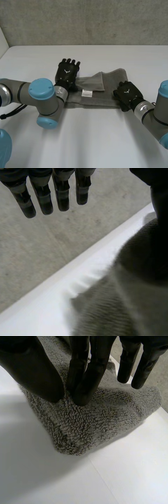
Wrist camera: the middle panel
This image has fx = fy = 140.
[request] The point at column 74, row 177 from the point at column 4, row 196, distance? Answer in centimeters.
[reply] Around 29.2cm.
[request] Measure how far the point at column 96, row 174 and the point at column 130, row 215 are from each other. Answer in centimeters.
[reply] Around 25.7cm.
[request] Which object, the point at column 16, row 230 or the point at column 74, row 177, has more distance to the camera?
[reply] The point at column 74, row 177.
[request] Please tell me the depth of the point at column 130, row 215 as seen from the camera. Answer in centimeters.
[reply] Around 69.0cm.
[request] Which of the point at column 29, row 294 and the point at column 113, row 233 is the camera farther from?
[reply] The point at column 113, row 233.
[request] Quick sanity check: the point at column 96, row 174 more than 30cm out from the camera? (Y/N)
[reply] Y.
[request] If I'm looking through this camera, how far away is the point at column 4, row 196? Answer in centimeters.
[reply] Around 49.9cm.
[request] how far is it the point at column 16, row 230 to the point at column 113, row 233
Answer in centimeters.
[reply] Around 37.7cm.
